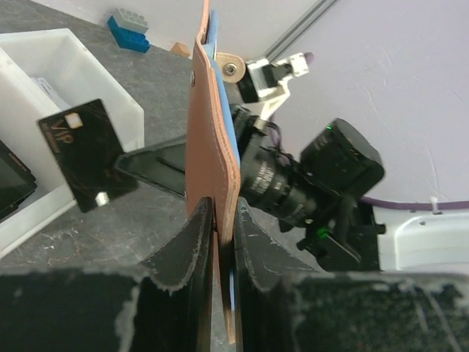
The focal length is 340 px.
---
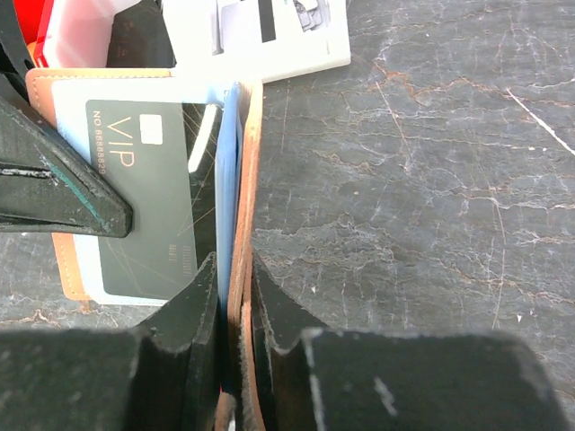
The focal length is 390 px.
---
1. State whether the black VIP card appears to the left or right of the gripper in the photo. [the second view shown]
left
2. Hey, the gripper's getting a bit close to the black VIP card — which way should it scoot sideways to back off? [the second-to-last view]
right
